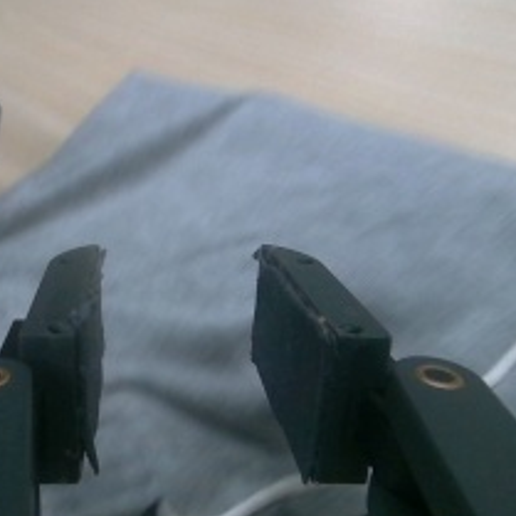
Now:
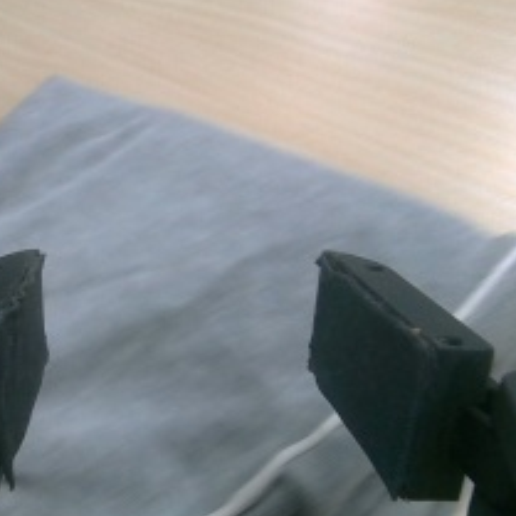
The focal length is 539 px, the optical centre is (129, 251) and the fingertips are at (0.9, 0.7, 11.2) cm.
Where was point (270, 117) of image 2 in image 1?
[361, 98]
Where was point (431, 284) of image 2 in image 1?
out of view
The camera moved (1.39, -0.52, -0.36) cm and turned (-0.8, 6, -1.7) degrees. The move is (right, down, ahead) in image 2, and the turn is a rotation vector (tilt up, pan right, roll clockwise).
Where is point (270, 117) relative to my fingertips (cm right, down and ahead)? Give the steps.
Same point in image 1: (361, 98)
Lens distortion: small
Corrected for the turn = (361, 98) rotated by (0.8, -6, 1.7) degrees = (302, 102)
Shift in x = 302 − 270 = 32 px
Pixels from centre = 302 − 129 = 173 px
Depth = (focal length × move right − pixels from centre × move ahead) ÷ shift = (539 × 1.39 − 173 × (-0.36)) ÷ 32 = (749.21 − (-62.28)) ÷ 32 = 811.49 ÷ 32 = 25.4 cm
Right of the camera = (x − centre x) × depth ÷ focal length = (270 − 129) × 25.4 ÷ 539 = 6.6 cm
Down from the camera = (y − centre y) × depth ÷ focal length = (117 − 251) × 25.4 ÷ 539 = -6.3 cm
Offset = (right, down, depth) − fingertips = (6.6, -6.3, 25.4) − (0.9, 0.7, 11.2) = (5.7, -7.0, 14.2) cm
Would closing now pinch that exact spot? no
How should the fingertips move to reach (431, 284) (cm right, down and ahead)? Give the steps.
Same point in image 1: out of view, so can't triangulate
Depth by eye ≈ 18.0 cm
Right of the camera = (x − centre x) × depth ÷ focal length = (431 − 129) × 18.0 ÷ 539 = 10.1 cm
Down from the camera = (y − centre y) × depth ÷ focal length = (284 − 251) × 18.0 ÷ 539 = 1.1 cm
Offset = (right, down, depth) − fingertips = (10.1, 1.1, 18.0) − (0.9, 0.7, 11.2) = (9.2, 0.4, 6.8) cm
Would closing now pinch that exact spot? no
